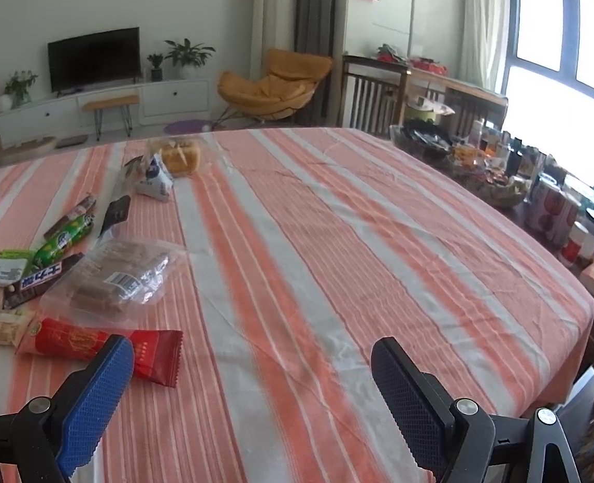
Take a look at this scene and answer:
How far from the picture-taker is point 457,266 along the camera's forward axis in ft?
1.137

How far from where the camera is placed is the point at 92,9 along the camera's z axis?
1.813 metres

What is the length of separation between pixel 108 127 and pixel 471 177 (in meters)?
2.727

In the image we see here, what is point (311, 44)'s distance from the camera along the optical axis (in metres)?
2.395

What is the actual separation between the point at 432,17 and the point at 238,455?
3.504 m

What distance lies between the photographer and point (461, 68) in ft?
8.871

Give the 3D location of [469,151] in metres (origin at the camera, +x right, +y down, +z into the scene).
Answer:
(0.498, -0.253, 0.787)

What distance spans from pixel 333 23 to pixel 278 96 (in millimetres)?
968

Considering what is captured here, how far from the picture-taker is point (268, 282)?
0.948 feet

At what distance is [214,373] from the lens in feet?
0.665

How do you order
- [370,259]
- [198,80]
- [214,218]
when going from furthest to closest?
1. [198,80]
2. [214,218]
3. [370,259]

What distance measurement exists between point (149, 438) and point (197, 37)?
3110 mm

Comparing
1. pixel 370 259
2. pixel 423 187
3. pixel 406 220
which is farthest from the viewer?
pixel 423 187

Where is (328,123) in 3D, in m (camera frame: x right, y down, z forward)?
(0.292, -1.006, 2.613)

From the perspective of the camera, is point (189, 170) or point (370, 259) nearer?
point (370, 259)

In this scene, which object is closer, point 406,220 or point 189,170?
point 406,220

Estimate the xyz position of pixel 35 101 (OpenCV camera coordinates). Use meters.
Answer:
(-2.267, -1.304, 1.941)

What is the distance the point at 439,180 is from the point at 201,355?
548mm

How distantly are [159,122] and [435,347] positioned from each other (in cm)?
288.9

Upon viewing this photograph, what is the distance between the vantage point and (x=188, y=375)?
0.647 ft

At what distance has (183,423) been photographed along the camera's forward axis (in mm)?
167

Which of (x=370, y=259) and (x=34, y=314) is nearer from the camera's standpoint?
(x=34, y=314)

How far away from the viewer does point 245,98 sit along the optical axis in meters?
1.913
